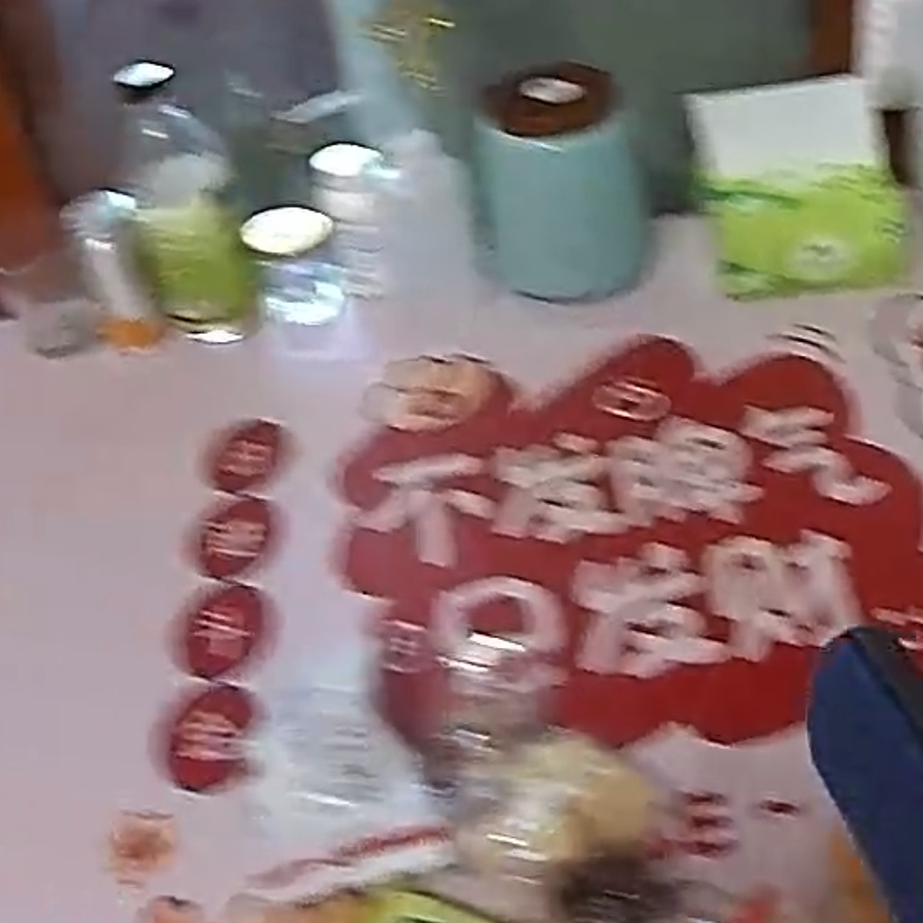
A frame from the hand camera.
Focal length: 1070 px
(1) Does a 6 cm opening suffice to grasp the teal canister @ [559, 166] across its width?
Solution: No
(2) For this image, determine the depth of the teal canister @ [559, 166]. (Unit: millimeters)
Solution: Roughly 644 mm from the viewpoint.
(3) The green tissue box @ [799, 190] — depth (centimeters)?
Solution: It's roughly 64.3 cm from the lens.
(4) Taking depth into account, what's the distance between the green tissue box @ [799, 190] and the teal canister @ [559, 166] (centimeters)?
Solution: roughly 15.9 cm
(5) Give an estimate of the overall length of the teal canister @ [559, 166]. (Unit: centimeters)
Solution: Around 15.6 cm, longest side.
